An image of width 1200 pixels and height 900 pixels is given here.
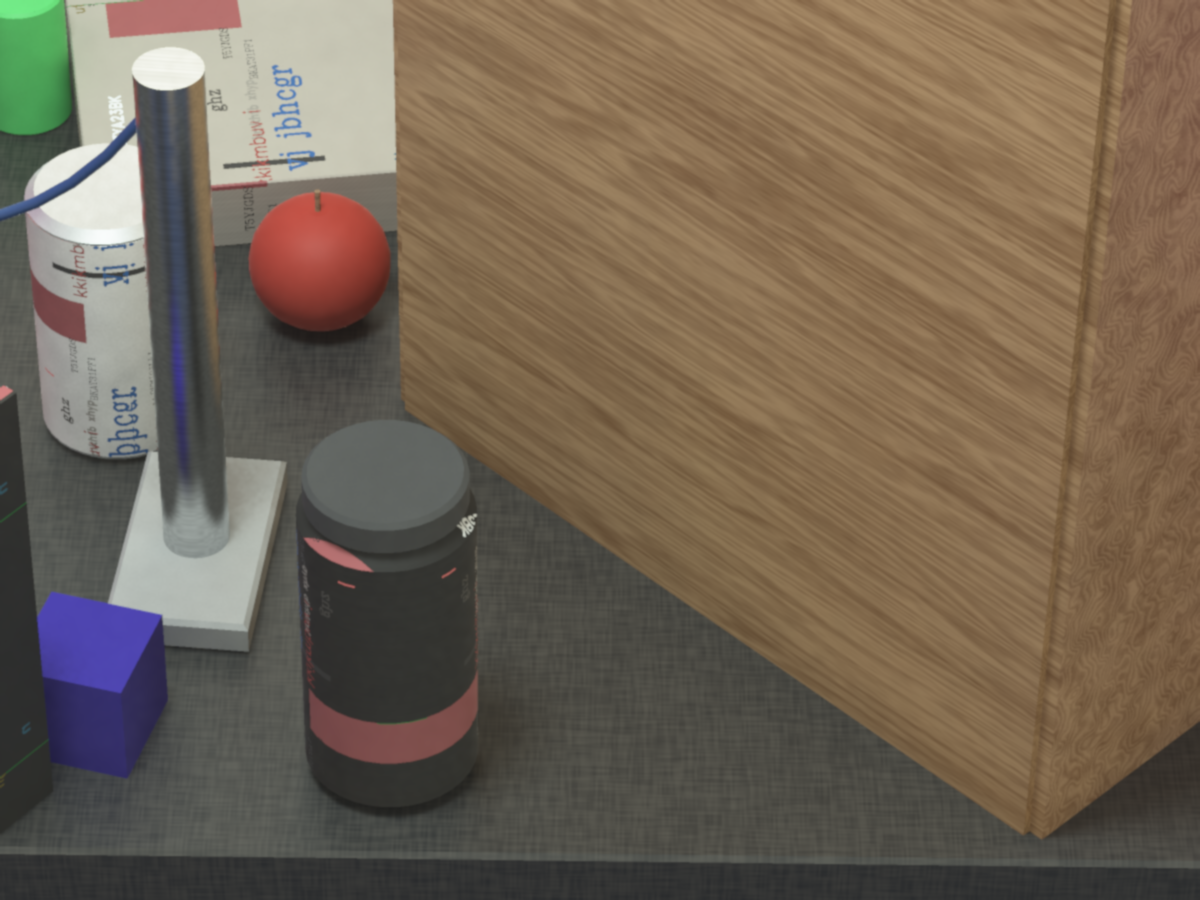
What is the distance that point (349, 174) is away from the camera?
201.9 centimetres

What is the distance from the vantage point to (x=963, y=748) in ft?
5.795

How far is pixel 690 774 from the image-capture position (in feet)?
5.863

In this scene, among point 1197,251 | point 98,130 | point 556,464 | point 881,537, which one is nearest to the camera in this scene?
point 1197,251

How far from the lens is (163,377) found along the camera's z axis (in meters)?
1.797

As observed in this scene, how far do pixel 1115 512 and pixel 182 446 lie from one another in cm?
38.2

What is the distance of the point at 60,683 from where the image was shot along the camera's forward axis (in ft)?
5.766

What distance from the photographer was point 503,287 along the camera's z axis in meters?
1.852

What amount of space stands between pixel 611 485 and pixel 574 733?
0.374 feet

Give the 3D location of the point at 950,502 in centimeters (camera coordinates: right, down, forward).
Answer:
(13.0, 1.9, 170.0)

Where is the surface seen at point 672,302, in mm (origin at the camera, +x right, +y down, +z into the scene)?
(28, -57, 1770)

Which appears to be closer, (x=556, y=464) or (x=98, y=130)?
(x=556, y=464)

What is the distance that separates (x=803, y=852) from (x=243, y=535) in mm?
276

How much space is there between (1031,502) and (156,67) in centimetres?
36.4

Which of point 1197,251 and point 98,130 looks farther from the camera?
point 98,130

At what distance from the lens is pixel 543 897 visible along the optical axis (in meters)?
1.767

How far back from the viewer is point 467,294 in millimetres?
1874
